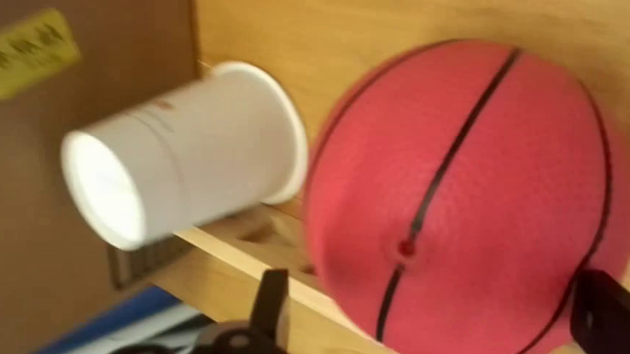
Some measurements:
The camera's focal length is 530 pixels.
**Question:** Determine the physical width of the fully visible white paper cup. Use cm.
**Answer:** ~7.1 centimeters

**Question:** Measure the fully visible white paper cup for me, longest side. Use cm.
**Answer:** ~12.9 centimeters

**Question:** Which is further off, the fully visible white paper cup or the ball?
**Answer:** The fully visible white paper cup

